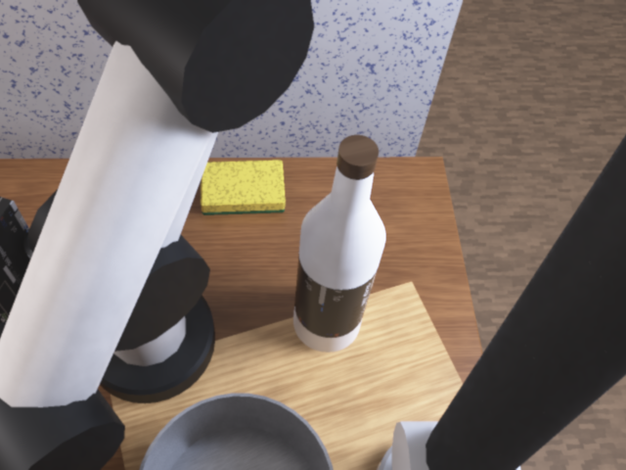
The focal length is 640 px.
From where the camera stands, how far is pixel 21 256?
24.79 inches

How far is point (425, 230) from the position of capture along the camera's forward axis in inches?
31.82

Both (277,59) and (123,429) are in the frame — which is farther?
(123,429)

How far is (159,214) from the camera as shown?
43.7 centimetres

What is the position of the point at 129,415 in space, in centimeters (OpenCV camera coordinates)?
(-19.0, 18.7, 65.9)

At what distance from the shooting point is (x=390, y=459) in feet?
2.029

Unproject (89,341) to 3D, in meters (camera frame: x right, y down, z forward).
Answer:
(-0.160, 0.076, 0.454)

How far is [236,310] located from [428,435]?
0.934ft

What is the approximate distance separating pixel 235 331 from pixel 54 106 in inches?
18.43

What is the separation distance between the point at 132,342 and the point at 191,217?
0.280 m

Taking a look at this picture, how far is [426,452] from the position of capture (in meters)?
0.512

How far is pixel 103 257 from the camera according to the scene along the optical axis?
1.403 feet

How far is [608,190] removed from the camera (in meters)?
0.242

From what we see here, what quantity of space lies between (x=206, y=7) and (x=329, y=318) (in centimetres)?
36.1

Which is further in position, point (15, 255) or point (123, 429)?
point (15, 255)

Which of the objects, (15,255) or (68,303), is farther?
(15,255)

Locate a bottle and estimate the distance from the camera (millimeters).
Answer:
(339, 253), 544 millimeters

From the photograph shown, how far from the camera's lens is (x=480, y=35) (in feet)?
7.988

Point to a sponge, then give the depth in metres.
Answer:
[243, 188], 0.795 metres
